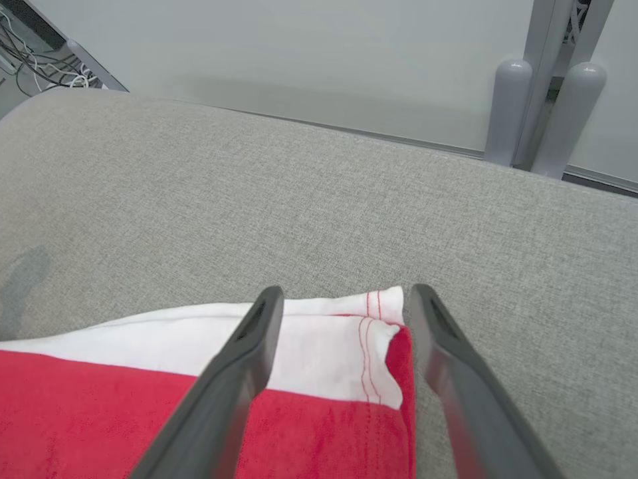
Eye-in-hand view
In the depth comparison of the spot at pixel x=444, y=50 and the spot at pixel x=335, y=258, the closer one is the spot at pixel x=335, y=258.
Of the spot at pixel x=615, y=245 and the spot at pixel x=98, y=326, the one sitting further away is the spot at pixel x=98, y=326.
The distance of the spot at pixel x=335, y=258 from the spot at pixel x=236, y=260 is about 65 mm.
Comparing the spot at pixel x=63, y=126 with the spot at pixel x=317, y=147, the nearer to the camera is the spot at pixel x=317, y=147.
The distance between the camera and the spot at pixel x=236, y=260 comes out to 210 mm.
